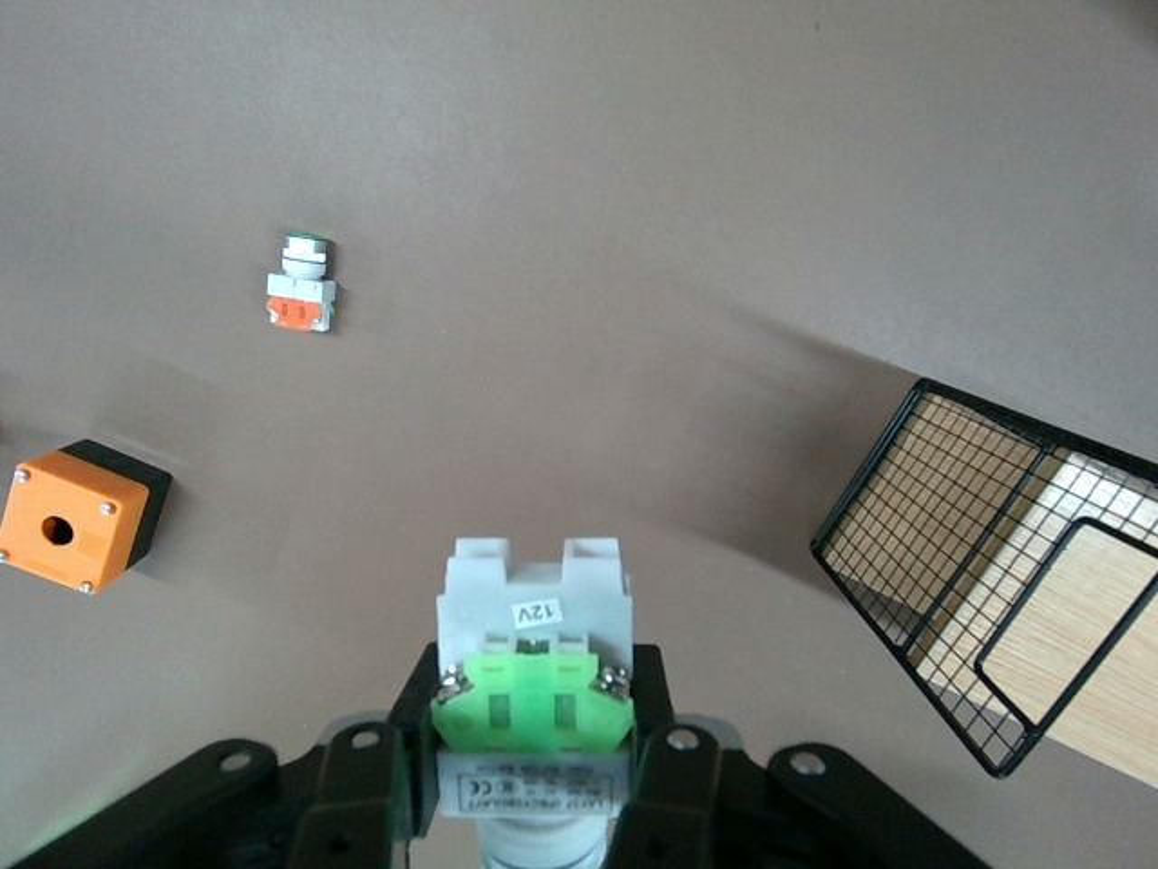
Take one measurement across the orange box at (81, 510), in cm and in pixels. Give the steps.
Actual size ~ 10.0 cm
Opposite edges: (56, 581), (104, 446)
Size in pixels = sqrt((104 - 56)**2 + (581 - 446)**2) = 143 px
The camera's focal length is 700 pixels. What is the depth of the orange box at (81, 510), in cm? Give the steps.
Distance = focal length * actual size / size in pixels = 700 * 10.0 / 143 = 49.0 cm
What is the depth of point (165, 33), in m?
0.450
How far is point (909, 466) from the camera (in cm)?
49.5
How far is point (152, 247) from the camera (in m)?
0.486
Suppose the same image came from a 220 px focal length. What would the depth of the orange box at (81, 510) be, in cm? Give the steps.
Distance = focal length * actual size / size in pixels = 220 * 10.0 / 143 = 15.4 cm
